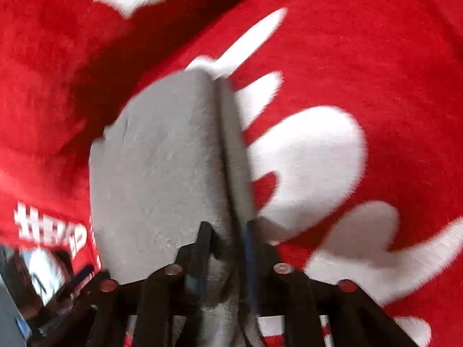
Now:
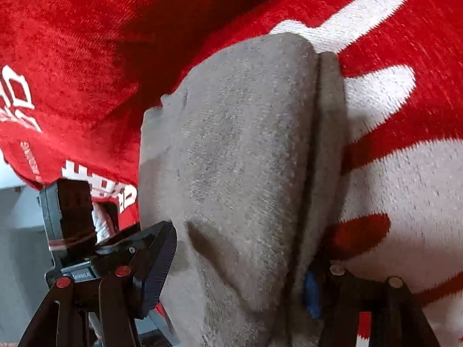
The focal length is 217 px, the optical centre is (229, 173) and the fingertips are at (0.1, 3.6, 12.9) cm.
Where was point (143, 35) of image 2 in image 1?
[92, 80]
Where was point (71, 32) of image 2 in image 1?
[36, 72]
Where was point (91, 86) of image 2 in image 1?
[47, 122]
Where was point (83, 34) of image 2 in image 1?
[46, 75]
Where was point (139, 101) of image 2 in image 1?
[86, 136]
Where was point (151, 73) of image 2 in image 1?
[97, 111]
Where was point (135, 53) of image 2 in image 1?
[84, 93]
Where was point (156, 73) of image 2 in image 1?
[100, 110]
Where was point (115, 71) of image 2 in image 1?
[68, 110]
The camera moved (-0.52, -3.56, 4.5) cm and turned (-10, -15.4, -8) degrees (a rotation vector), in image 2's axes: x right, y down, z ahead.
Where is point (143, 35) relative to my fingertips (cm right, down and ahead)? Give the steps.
Match in image 1: (92, 80)
Lens distortion: too large to triangulate
Depth by eye ≈ 16.0 cm
Right of the camera ≈ -8.0 cm
Down from the camera ≈ -12.9 cm
From the fingertips = (right, down, depth) - fingertips = (-8.0, -12.9, 16.0) - (0.1, 3.6, 12.9) = (-8.1, -16.5, 3.1) cm
Between the fingers? no
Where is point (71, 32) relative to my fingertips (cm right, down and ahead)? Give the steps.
Match in image 1: (36, 72)
Lens distortion: too large to triangulate
Depth by eye ≈ 13.1 cm
Right of the camera ≈ -15.1 cm
Down from the camera ≈ -13.6 cm
From the fingertips = (right, down, depth) - fingertips = (-15.1, -13.6, 13.1) - (0.1, 3.6, 12.9) = (-15.2, -17.2, 0.2) cm
Between the fingers? no
